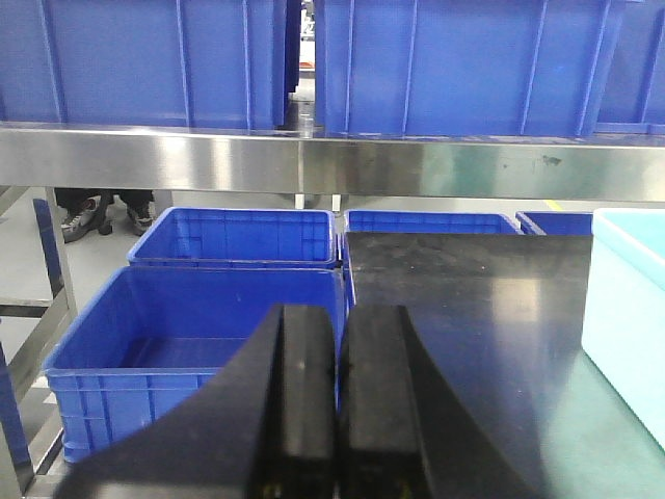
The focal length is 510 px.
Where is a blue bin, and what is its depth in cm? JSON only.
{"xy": [160, 330], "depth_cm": 115.9}
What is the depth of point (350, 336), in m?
0.104
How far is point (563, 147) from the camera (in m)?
0.526
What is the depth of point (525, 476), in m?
0.287
